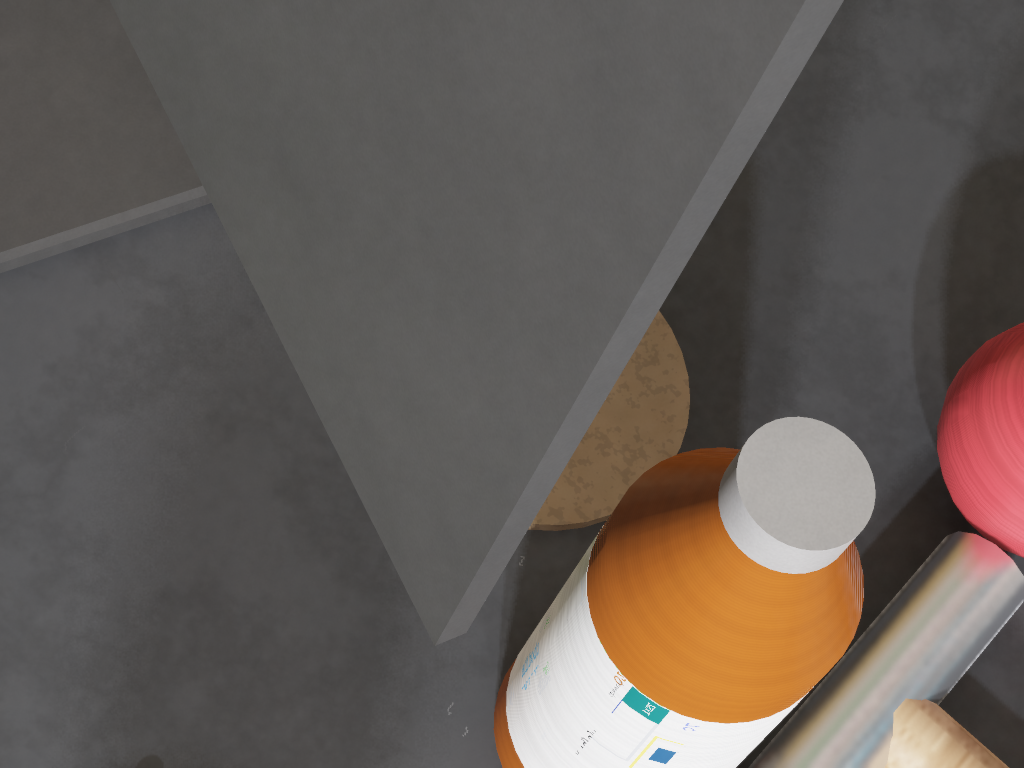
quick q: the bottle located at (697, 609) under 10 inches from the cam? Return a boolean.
False
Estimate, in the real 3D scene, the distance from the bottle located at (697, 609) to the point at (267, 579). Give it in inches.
6 inches
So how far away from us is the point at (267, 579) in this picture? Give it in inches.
28 inches
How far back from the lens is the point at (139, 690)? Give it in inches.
27 inches
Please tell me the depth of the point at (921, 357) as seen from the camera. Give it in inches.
30 inches
